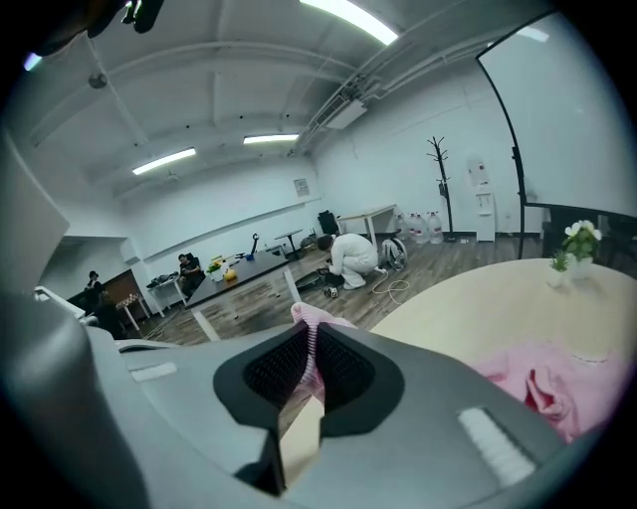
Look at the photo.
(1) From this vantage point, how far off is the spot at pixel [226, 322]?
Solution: Around 1.86 m.
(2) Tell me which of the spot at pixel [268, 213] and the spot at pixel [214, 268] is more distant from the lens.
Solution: I'd go with the spot at pixel [268, 213].
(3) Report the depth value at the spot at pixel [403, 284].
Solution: That's 1.53 m.
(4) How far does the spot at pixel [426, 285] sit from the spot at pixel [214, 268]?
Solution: 2.05 m or so.
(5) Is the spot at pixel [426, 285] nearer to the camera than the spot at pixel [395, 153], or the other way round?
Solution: The spot at pixel [426, 285] is closer.
